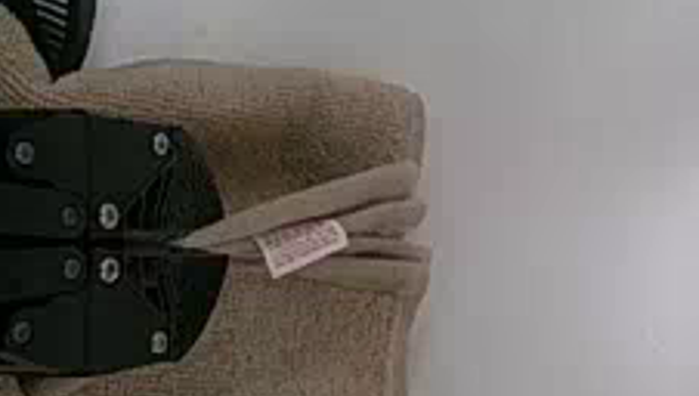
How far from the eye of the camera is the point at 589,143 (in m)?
0.344

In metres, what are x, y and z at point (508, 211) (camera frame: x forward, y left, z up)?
(0.316, -0.077, -0.007)

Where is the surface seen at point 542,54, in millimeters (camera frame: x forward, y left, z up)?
(357, -105, 78)

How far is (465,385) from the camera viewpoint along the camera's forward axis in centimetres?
27.9

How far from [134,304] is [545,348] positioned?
19.3 centimetres

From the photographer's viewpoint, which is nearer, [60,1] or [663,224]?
[60,1]

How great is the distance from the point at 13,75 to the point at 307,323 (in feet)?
0.400

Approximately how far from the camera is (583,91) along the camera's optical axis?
35.5 centimetres

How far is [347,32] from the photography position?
0.328 meters

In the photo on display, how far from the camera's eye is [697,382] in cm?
30.8

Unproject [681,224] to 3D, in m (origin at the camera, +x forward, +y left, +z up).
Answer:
(0.342, -0.180, -0.014)

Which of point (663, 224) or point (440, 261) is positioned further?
point (663, 224)

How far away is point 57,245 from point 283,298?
0.342 ft

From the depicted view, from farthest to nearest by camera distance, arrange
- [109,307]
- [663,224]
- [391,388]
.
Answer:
[663,224] → [391,388] → [109,307]

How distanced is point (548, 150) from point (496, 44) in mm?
63

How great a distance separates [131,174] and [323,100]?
10.1cm

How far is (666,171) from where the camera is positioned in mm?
352

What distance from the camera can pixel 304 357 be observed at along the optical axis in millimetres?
243

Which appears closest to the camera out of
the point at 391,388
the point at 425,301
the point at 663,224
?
the point at 391,388

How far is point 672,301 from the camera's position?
1.057 feet

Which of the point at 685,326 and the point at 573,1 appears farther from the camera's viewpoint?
the point at 573,1

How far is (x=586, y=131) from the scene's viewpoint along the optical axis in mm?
347

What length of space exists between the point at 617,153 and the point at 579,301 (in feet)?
0.296
